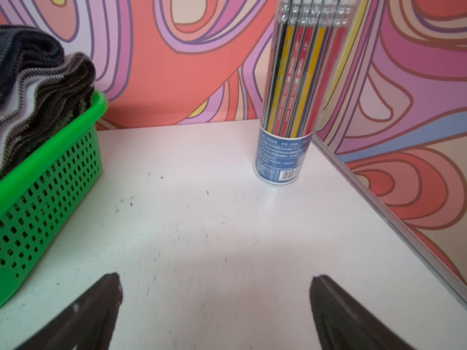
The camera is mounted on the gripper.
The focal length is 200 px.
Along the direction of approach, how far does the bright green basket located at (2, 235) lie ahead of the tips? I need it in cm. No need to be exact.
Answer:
5 cm more.
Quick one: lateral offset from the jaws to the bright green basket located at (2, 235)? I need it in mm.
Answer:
Around 160 mm left.
